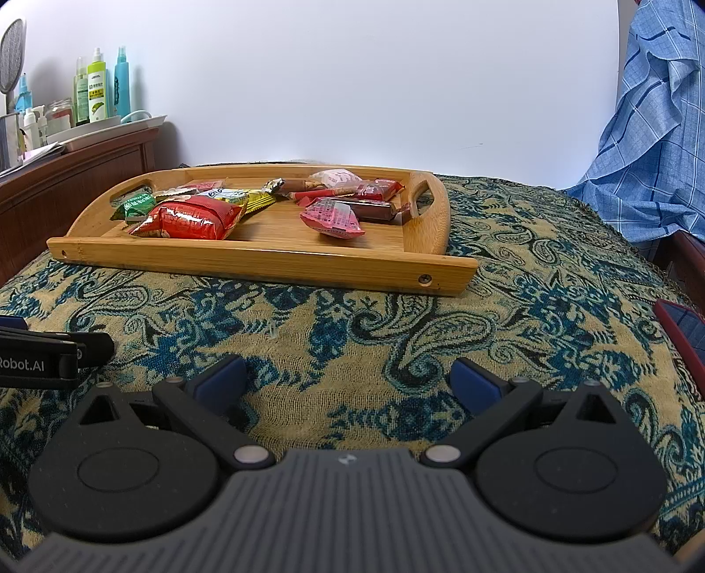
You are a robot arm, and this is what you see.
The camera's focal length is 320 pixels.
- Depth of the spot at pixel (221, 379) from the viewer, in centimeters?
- 10.9cm
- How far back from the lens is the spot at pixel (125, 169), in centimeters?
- 49.4cm
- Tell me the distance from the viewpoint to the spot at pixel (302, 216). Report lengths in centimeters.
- 22.6cm
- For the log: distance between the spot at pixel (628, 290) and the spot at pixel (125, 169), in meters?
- 0.765m
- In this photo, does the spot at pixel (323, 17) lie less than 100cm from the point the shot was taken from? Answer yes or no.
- yes
